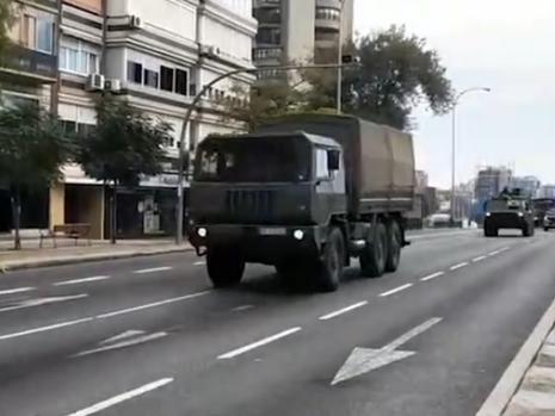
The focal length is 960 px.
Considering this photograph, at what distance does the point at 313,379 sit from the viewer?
9511 millimetres

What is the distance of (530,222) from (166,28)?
24.3 meters

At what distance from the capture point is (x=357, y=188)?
65.6ft

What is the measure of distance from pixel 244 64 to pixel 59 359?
168 ft

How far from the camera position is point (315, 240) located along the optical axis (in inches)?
683

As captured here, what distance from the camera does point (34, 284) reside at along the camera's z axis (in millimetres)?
19382

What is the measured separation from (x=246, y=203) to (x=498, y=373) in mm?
8226

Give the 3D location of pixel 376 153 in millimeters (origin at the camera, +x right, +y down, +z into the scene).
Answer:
(2246, -1245, 21747)

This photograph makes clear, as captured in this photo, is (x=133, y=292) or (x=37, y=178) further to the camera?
(x=37, y=178)

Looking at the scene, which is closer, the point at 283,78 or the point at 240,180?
the point at 240,180

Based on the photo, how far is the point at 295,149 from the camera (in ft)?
58.0

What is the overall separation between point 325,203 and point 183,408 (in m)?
10.2

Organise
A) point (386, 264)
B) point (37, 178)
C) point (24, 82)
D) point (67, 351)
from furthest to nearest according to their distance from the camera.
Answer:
1. point (24, 82)
2. point (37, 178)
3. point (386, 264)
4. point (67, 351)

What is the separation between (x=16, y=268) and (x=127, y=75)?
82.7ft

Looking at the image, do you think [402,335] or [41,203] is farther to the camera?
[41,203]

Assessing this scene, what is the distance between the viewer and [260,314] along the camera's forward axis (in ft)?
48.5

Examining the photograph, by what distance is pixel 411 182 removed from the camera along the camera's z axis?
26.1 metres

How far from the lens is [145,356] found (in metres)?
10.6

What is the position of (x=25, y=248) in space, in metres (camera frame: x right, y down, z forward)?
(-7.90, 1.27, 30.26)

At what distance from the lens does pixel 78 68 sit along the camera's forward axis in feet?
146

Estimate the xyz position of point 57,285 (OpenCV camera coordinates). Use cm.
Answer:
(-435, 154, 1912)

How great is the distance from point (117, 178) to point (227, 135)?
17688mm

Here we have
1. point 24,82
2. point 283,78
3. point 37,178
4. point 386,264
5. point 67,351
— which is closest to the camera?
point 67,351
